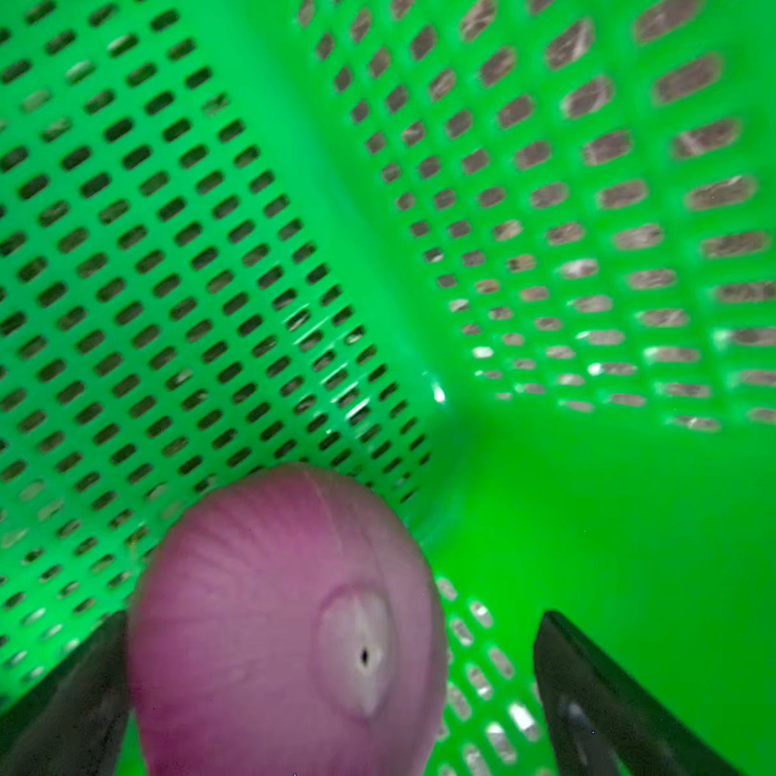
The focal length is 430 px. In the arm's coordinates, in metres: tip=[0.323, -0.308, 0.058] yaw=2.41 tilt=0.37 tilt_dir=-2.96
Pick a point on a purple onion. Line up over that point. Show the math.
Purple onion: at (286, 626)
Going straight down, the gripper lands at: (328, 638)
Error right in the picture ≈ -0.011 m
Error up in the picture ≈ 0.012 m
Picture right, in the arm's axes = (cos(yaw), sin(yaw)) = (cos(2.41), sin(2.41)) = (-0.744, 0.668)
Picture up, in the arm's axes = (-sin(yaw), cos(yaw)) = (-0.668, -0.744)
Move = error right × picture right + error up × picture up = -0.011 × (-0.744, 0.668) + 0.012 × (-0.668, -0.744) = (0.000, -0.016) m
Goal = tip + move = (0.323, -0.308) + (0.000, -0.016) = (0.323, -0.324) m
Length of the move = √(0.000² + (-0.016)²) = 0.016 m
Lined up before the move (within 0.02 m)? 0.016 < 0.02, so yes
